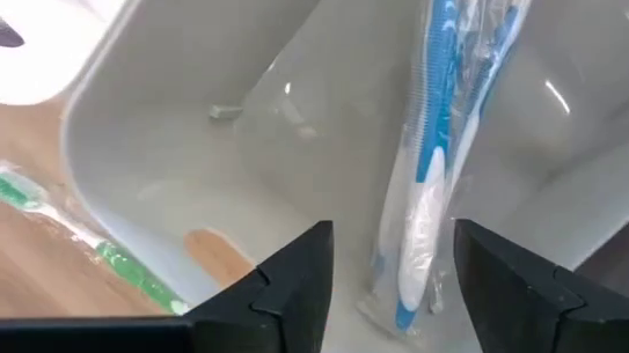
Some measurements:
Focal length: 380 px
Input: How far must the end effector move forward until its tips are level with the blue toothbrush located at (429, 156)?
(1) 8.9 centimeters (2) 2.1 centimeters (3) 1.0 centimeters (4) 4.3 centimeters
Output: (2)
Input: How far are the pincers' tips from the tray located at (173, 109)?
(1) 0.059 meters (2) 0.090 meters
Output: (2)
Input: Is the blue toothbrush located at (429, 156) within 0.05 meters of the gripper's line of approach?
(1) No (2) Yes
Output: (2)
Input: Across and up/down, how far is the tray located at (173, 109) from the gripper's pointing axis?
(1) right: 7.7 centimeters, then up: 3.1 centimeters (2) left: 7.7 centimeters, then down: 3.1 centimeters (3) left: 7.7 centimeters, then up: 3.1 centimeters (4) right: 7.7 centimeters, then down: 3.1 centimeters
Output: (3)
